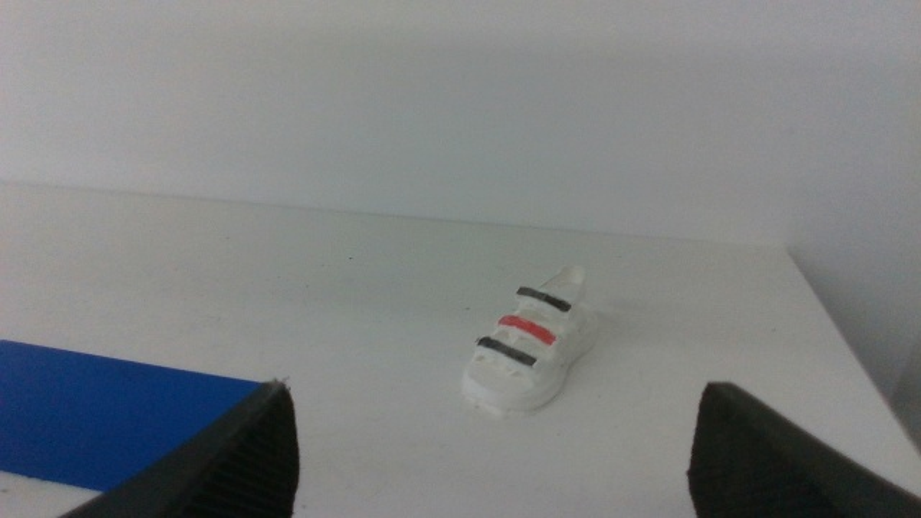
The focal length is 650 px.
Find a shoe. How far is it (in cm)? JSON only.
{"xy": [541, 337], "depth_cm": 40.9}
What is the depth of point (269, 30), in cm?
60.3
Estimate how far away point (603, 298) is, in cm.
52.6
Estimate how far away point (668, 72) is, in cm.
57.6
